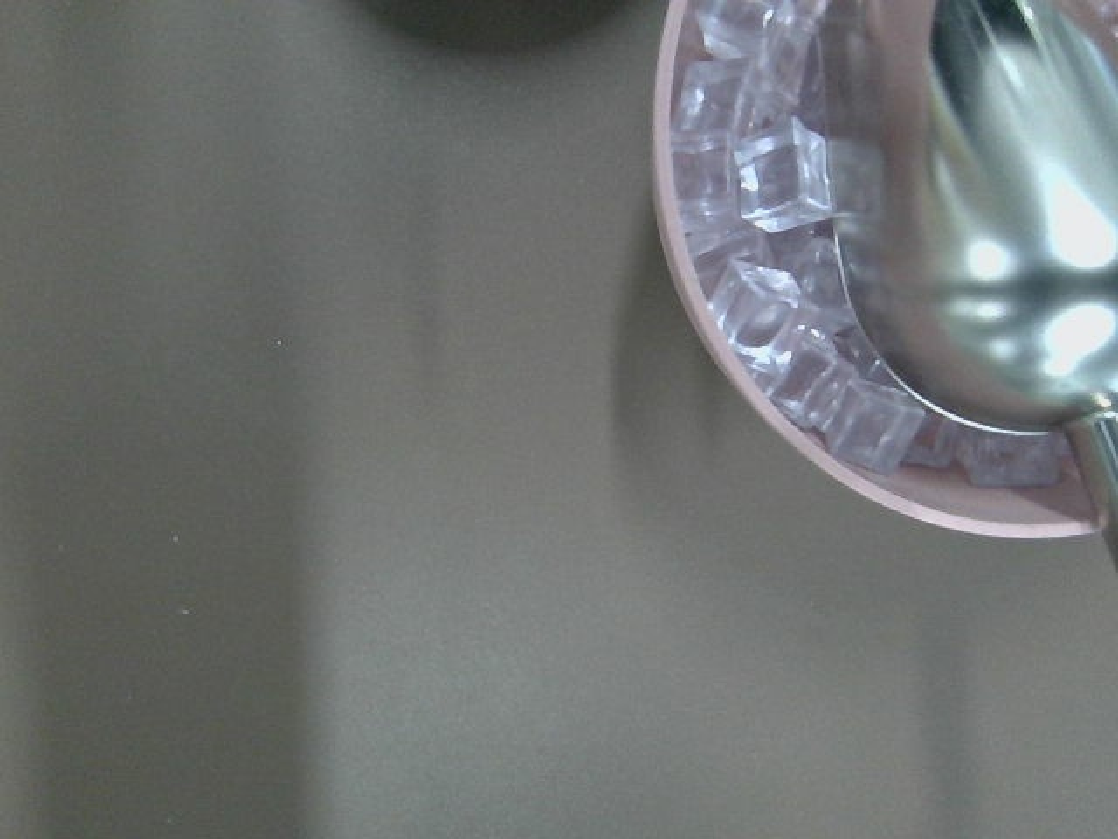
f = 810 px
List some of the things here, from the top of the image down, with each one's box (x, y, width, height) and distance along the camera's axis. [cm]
- pink bowl: [653, 0, 444, 538], 21.7 cm
- clear plastic ice cube: [762, 0, 54, 108], 22.8 cm
- clear plastic ice cube: [671, 59, 78, 81], 22.4 cm
- clear plastic ice cube: [734, 117, 96, 115], 22.7 cm
- clear plastic ice cube: [673, 133, 64, 99], 22.4 cm
- clear plastic ice cube: [791, 238, 56, 70], 22.7 cm
- clear plastic ice cube: [709, 259, 91, 115], 22.1 cm
- clear plastic ice cube: [835, 323, 45, 55], 22.5 cm
- clear plastic ice cube: [767, 330, 89, 98], 22.5 cm
- clear plastic ice cube: [823, 379, 101, 96], 22.4 cm
- clear plastic ice cube: [903, 411, 58, 57], 23.4 cm
- clear plastic ice cube: [957, 428, 105, 60], 23.2 cm

